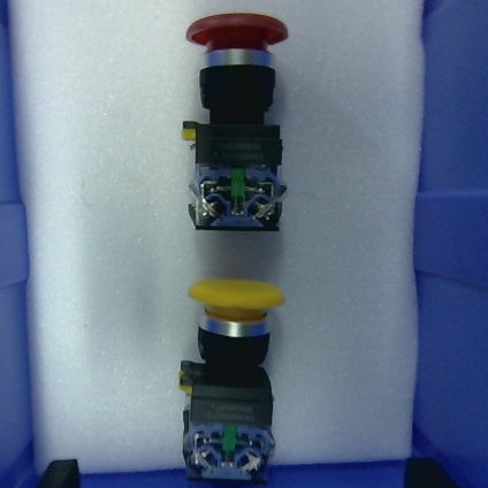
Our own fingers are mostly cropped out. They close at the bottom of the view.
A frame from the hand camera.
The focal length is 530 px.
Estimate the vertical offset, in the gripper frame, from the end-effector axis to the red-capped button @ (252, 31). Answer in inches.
6 in up
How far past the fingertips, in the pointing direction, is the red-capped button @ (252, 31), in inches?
2 in
